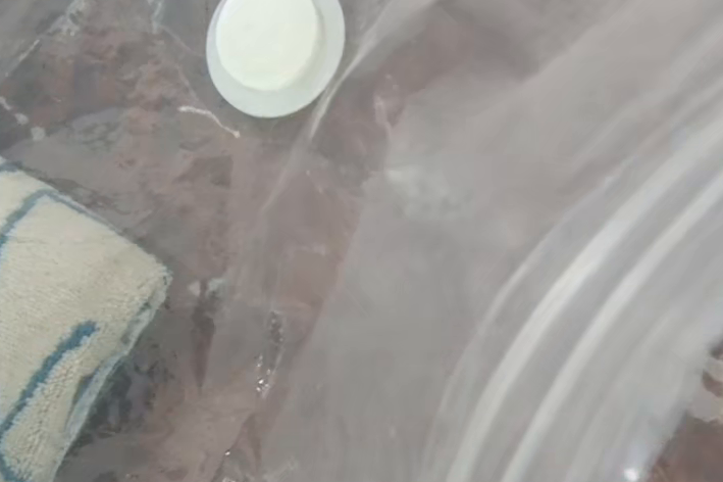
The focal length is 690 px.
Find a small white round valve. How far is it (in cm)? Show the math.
Pixel: (274, 44)
Edge pixels: (207, 40), (343, 40)
Apparent span = 343 - 207 = 136 px
Physical span ≈ 5.4 cm
Distance from the camera = focal length * physical span / apparent span = 690 * 5.4 / 136 = 27.4 cm
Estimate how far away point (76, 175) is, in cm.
26.8
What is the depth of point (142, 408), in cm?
25.5
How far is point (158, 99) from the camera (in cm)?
27.1
